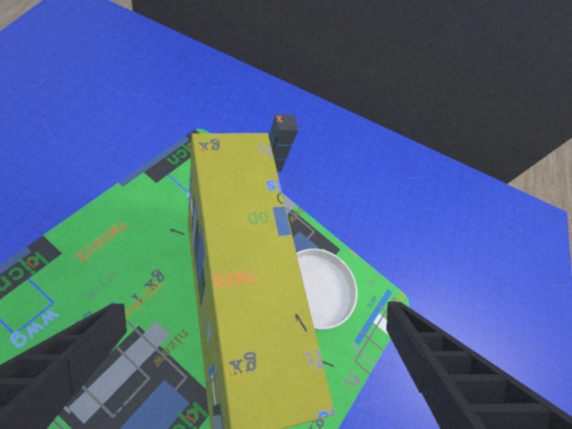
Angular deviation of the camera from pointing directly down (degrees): 32
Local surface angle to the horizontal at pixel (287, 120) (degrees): 0
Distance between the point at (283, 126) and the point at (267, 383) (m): 0.272
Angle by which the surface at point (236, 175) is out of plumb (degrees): 90
